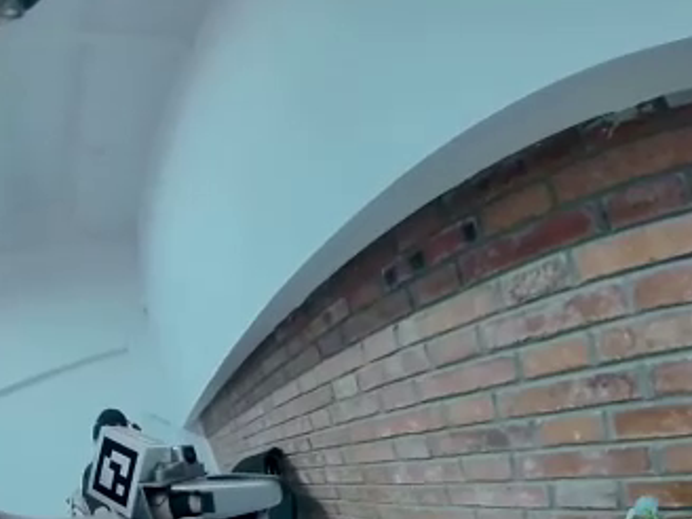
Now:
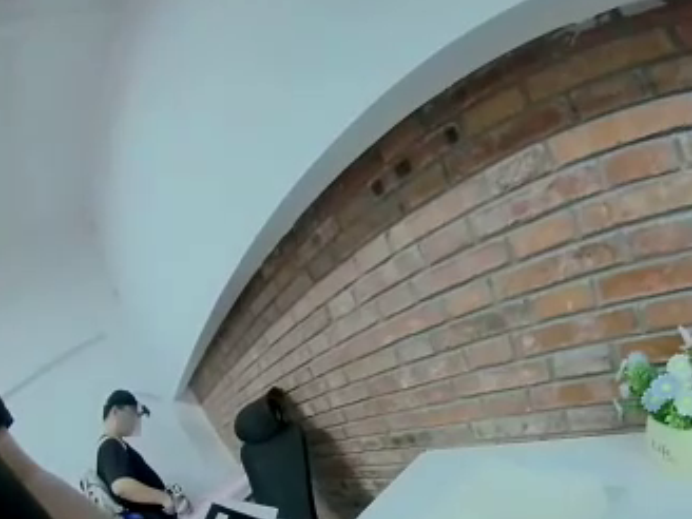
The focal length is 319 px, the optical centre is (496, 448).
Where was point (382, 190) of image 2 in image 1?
[395, 281]
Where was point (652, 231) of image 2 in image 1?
[679, 366]
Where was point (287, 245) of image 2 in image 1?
[300, 316]
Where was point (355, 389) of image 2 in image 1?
[350, 471]
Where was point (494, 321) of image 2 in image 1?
[496, 438]
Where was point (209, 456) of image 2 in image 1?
hidden
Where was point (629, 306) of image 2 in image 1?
[644, 445]
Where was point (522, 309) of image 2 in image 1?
[526, 430]
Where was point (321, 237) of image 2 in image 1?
[332, 315]
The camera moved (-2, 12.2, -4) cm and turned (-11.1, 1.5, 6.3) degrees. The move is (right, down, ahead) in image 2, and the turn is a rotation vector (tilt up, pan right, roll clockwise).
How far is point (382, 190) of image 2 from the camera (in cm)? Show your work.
In image 1: (395, 281)
Lens distortion: too large to triangulate
Estimated depth ≈ 53.4 cm
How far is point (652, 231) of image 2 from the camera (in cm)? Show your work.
In image 1: (679, 366)
Lens distortion: too large to triangulate
Estimated depth ≈ 40.6 cm
